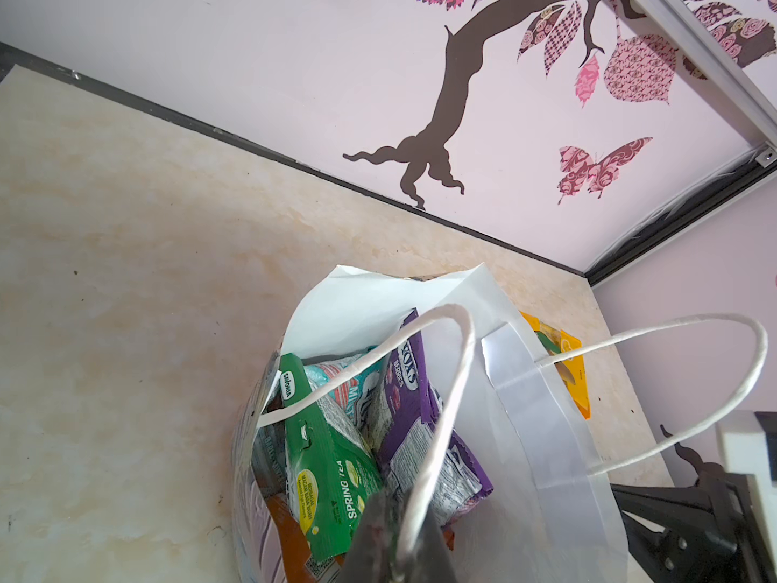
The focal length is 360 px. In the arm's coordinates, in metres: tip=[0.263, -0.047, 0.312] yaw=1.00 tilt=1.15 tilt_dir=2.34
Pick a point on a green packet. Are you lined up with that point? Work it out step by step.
Green packet: at (332, 472)
Going straight down, the gripper lands at: (229, 569)
Gap right in the image ≈ 0.023 m
Gap up in the image ≈ 0.038 m
Image right, in the arm's axes = (cos(yaw), sin(yaw)) = (cos(1.00), sin(1.00)) = (0.540, 0.841)
Image up, in the arm's axes = (-sin(yaw), cos(yaw)) = (-0.841, 0.540)
Move = gap right × image right + gap up × image up = 0.023 × (0.540, 0.841) + 0.038 × (-0.841, 0.540) = (-0.020, 0.040) m
Goal = tip + move = (0.263, -0.047) + (-0.020, 0.040) = (0.243, -0.007) m
Distance to move = √((-0.020)² + 0.040²) = 0.045 m
Lined up (within 0.02 m)? 0.045 ≥ 0.02, so no
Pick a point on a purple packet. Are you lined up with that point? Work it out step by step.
Purple packet: at (401, 415)
Going straight down, the gripper lands at: (229, 569)
Gap right in the image ≈ 0.088 m
Gap up in the image ≈ 0.091 m
Image right, in the arm's axes = (cos(yaw), sin(yaw)) = (cos(1.00), sin(1.00)) = (0.540, 0.841)
Image up, in the arm's axes = (-sin(yaw), cos(yaw)) = (-0.841, 0.540)
Move = gap right × image right + gap up × image up = 0.088 × (0.540, 0.841) + 0.091 × (-0.841, 0.540) = (-0.029, 0.123) m
Goal = tip + move = (0.263, -0.047) + (-0.029, 0.123) = (0.234, 0.076) m
Distance to move = √((-0.029)² + 0.123²) = 0.126 m
Lined up (within 0.02 m)? 0.126 ≥ 0.02, so no
